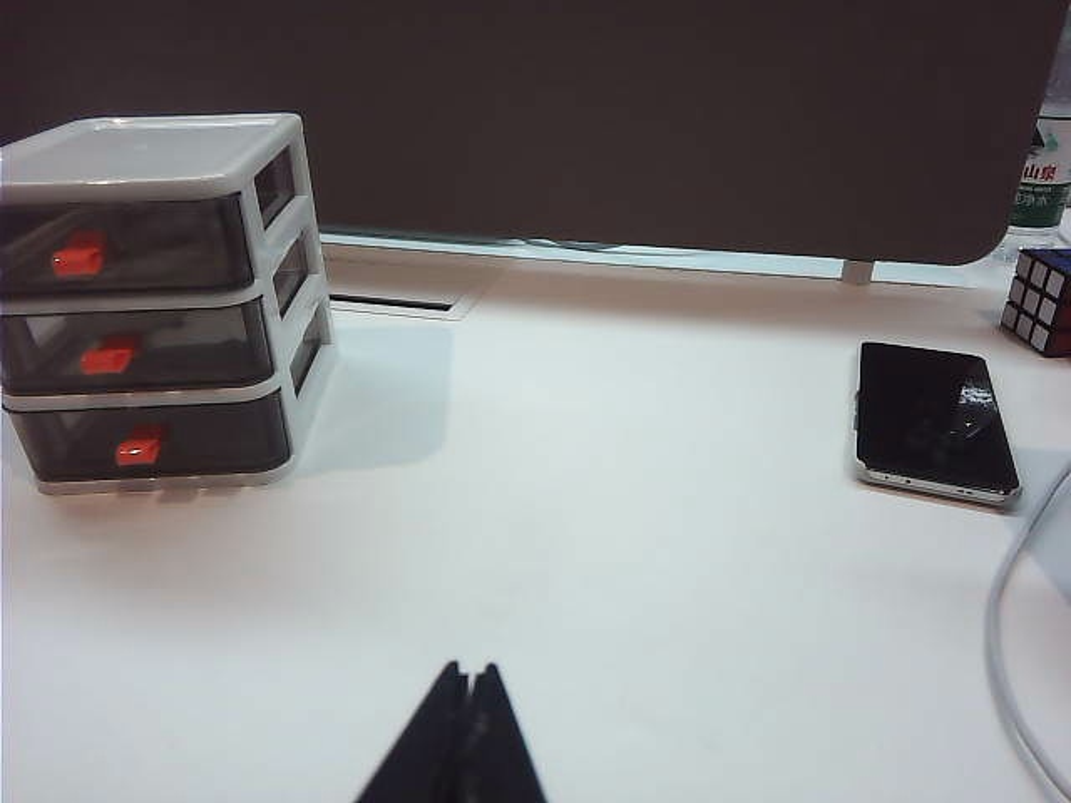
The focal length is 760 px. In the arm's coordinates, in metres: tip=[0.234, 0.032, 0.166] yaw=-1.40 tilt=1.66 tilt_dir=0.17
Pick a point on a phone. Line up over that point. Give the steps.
Phone: pixel (936, 424)
Going straight down, the gripper lands: below the picture
Offset right in the picture ≈ 0.217 m
Offset up in the picture ≈ 0.307 m
Picture right, in the arm's axes = (cos(yaw), sin(yaw)) = (cos(-1.40), sin(-1.40)) = (0.170, -0.985)
Picture up, in the arm's axes = (-sin(yaw), cos(yaw)) = (0.985, 0.170)
Move = offset right × picture right + offset up × picture up = 0.217 × (0.170, -0.985) + 0.307 × (0.985, 0.170) = (0.339, -0.162) m
Goal = tip + move = (0.234, 0.032) + (0.339, -0.162) = (0.573, -0.130) m
Length of the move = √(0.339² + (-0.162)²) = 0.376 m
Lined up before moving (within 0.02 m)? 0.376 ≥ 0.02, so no
